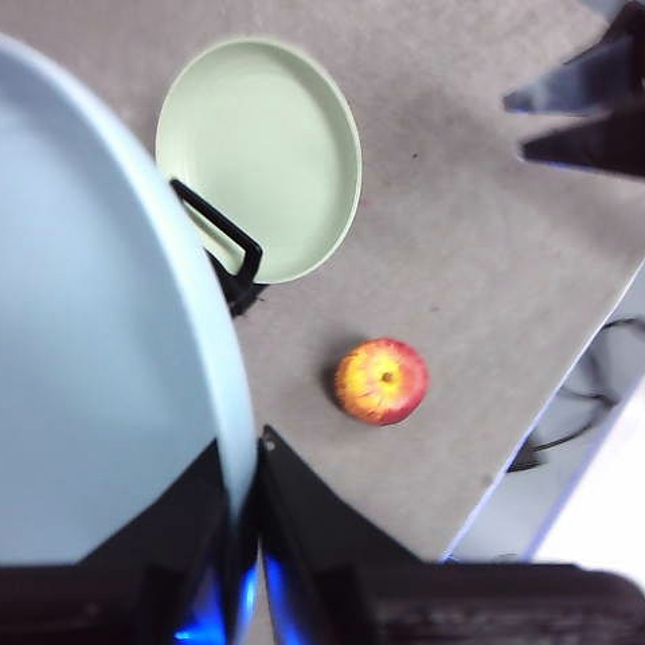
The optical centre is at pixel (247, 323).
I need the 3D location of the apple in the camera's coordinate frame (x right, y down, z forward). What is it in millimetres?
(107, 43, 484)

